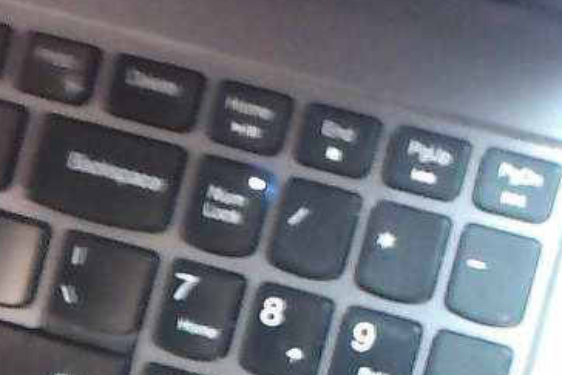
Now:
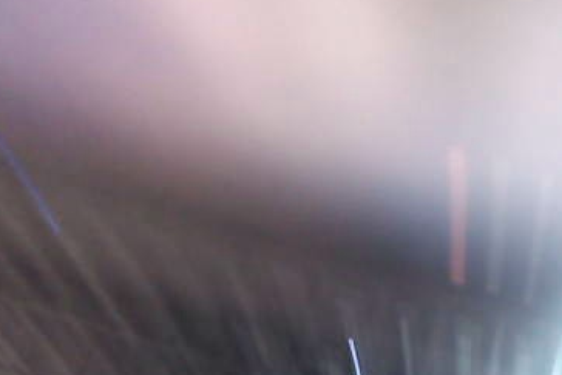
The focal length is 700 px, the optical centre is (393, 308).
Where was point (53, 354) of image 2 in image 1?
out of view
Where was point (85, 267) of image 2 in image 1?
out of view
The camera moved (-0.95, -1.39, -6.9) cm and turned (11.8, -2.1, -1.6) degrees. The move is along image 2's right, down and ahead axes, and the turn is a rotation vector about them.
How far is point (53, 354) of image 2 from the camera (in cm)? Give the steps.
Match in image 1: out of view, so can't triangulate
Estimated depth ~ 20.3 cm
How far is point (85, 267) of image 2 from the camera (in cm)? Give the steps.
Match in image 1: out of view, so can't triangulate
Estimated depth ~ 20.3 cm
